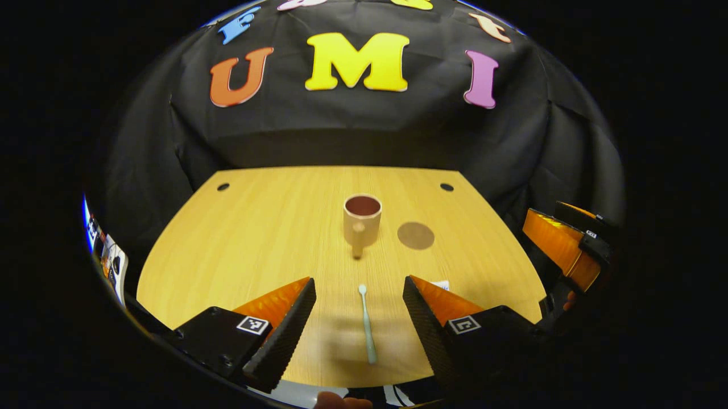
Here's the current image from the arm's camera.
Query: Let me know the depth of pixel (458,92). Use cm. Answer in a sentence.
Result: Pixel (458,92) lies at roughly 51.1 cm from the camera.
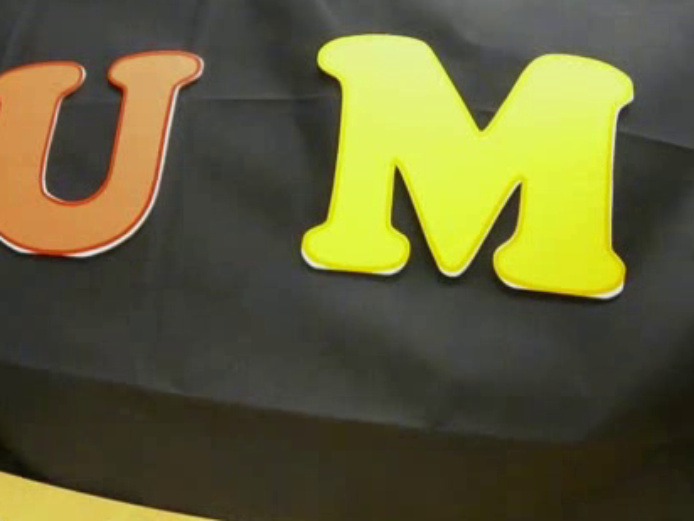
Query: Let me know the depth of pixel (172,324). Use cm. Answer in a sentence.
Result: Pixel (172,324) lies at roughly 55.5 cm from the camera.
